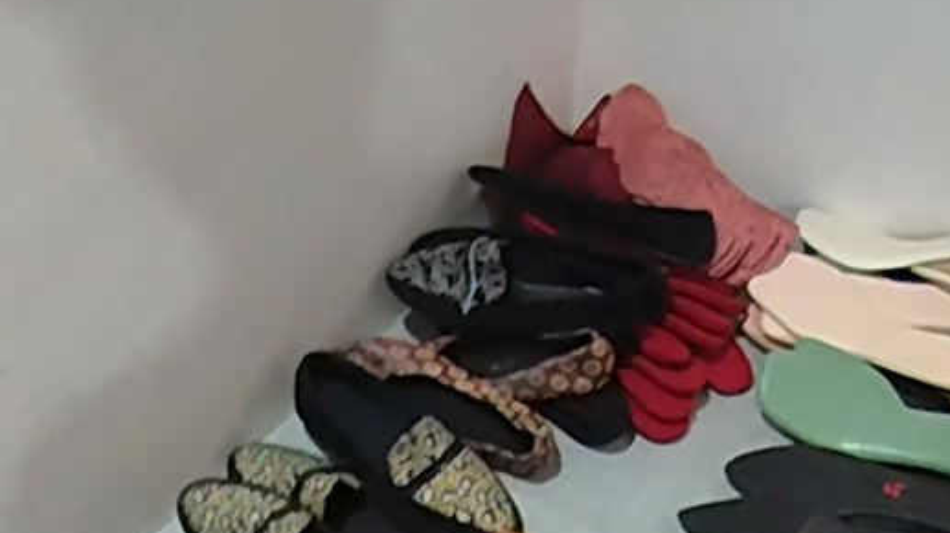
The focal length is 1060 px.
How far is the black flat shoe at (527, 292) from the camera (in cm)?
101.9
